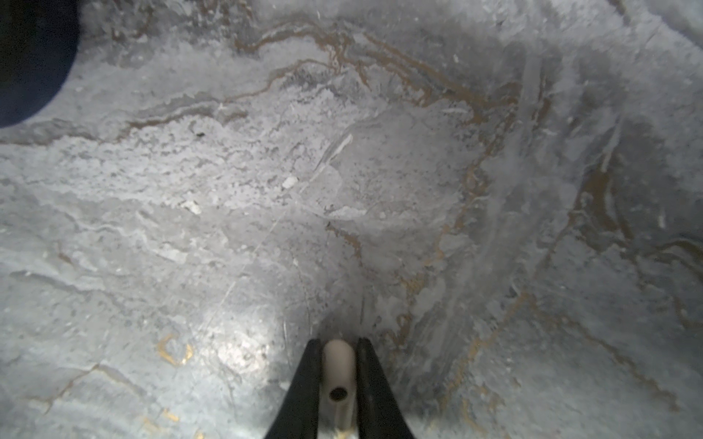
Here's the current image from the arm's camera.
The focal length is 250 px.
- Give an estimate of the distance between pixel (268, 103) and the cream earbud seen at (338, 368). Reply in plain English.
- The actual distance between pixel (268, 103) and the cream earbud seen at (338, 368) is close to 3.9 inches.
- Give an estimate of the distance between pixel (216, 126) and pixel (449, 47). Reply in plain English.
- The actual distance between pixel (216, 126) and pixel (449, 47) is close to 3.9 inches.
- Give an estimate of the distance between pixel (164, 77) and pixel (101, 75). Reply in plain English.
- The actual distance between pixel (164, 77) and pixel (101, 75) is close to 1.0 inches.
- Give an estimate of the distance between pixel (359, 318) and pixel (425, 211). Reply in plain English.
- The actual distance between pixel (359, 318) and pixel (425, 211) is close to 1.9 inches.
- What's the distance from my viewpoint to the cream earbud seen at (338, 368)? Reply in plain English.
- The estimated depth of the cream earbud seen at (338, 368) from the camera is 3.4 inches.
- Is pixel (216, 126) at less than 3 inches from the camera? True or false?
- false
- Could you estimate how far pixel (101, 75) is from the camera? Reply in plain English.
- The depth at pixel (101, 75) is 4.0 inches.
